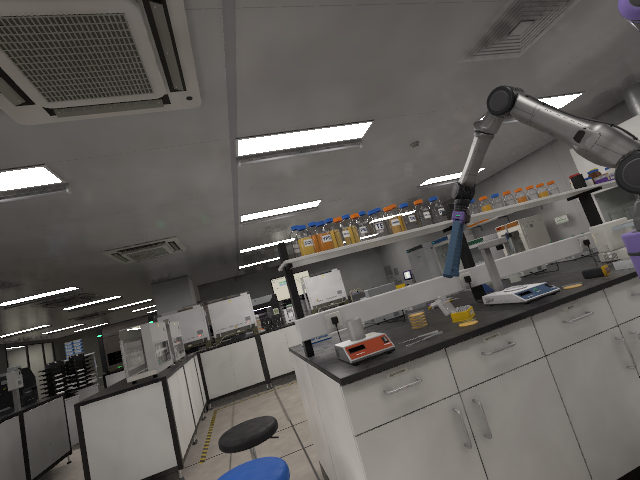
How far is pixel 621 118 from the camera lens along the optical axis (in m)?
4.393

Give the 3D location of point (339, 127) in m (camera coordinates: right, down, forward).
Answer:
(0.168, -0.972, 2.879)

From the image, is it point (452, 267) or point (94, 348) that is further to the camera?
point (94, 348)

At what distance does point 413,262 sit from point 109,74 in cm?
784.2

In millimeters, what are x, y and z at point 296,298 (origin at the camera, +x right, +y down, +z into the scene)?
(-130, 324, 1848)

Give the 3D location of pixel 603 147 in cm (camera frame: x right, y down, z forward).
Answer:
(96.8, -31.6, 113.8)

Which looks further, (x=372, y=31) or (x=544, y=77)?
(x=544, y=77)

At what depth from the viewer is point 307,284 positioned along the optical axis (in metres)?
5.684

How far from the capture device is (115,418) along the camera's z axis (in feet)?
9.003

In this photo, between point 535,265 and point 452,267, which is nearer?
point 452,267

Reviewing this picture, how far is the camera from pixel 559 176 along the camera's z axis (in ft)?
17.499

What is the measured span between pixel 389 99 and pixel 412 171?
2.288 m

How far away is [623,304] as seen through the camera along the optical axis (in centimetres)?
158.1

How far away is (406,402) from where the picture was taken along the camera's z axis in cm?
124.2

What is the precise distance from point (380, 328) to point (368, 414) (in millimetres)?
940

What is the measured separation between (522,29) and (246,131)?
6.688 ft

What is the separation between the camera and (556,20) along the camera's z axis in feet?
7.421

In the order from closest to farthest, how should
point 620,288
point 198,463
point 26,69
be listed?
point 26,69 < point 620,288 < point 198,463

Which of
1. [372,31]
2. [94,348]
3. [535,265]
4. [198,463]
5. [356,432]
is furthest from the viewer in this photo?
[94,348]

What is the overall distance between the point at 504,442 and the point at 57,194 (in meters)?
3.367

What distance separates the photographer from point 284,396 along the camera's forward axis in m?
4.456

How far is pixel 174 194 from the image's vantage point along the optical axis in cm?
331.8

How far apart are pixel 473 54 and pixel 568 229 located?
435.1 cm
